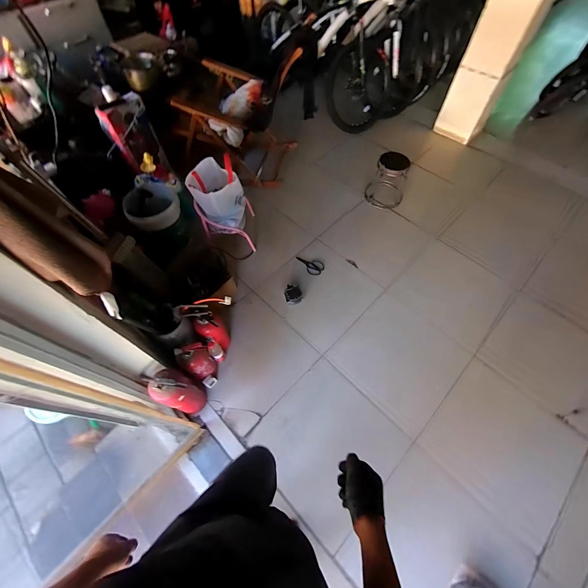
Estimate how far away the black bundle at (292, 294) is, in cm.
173.4
